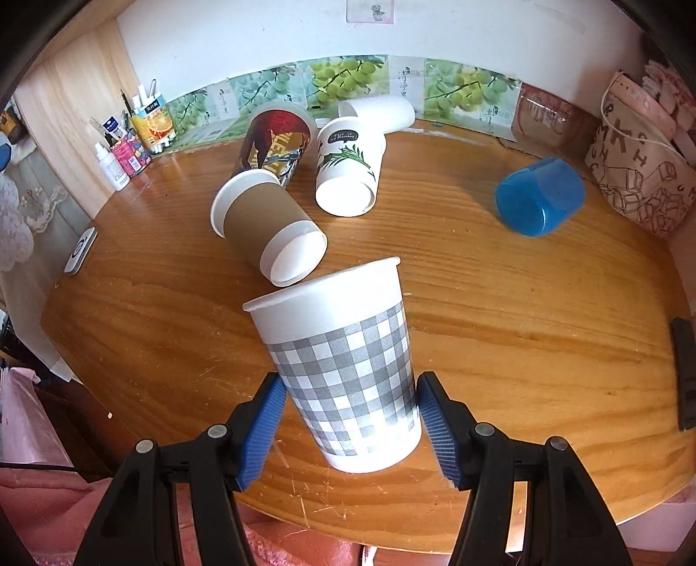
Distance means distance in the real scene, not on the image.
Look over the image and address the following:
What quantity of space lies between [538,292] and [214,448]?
0.799 ft

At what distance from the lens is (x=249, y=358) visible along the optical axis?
0.188 meters

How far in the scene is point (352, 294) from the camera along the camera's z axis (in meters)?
0.085

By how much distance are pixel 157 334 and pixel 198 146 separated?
0.392 meters

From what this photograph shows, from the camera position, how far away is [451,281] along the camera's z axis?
202 mm

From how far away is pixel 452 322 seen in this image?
0.187 m

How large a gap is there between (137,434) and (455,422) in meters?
0.250

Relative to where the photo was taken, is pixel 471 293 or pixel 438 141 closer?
pixel 471 293

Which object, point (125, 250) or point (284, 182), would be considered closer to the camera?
point (284, 182)

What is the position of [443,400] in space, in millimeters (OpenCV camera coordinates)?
(34, 34, 91)

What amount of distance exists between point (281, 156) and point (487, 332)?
9.47 inches

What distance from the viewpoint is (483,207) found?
0.239 metres

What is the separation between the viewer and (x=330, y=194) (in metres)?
0.215

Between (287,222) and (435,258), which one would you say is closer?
(287,222)

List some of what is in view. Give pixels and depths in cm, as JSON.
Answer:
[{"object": "brown-sleeved cup", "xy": [269, 227], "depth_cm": 17.2}, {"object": "panda cup", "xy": [348, 174], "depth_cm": 19.7}, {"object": "grey-checked paper cup", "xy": [343, 375], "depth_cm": 8.8}, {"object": "blue plastic cup", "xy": [540, 196], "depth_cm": 17.6}, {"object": "red printed cup", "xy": [273, 144], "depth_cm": 22.0}, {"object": "wooden desk", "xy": [522, 331], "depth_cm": 17.7}]

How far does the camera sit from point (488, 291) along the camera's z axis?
0.196 metres

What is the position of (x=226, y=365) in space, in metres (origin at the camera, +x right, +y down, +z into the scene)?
(-0.096, 0.045, 0.186)

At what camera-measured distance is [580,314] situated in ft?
0.579
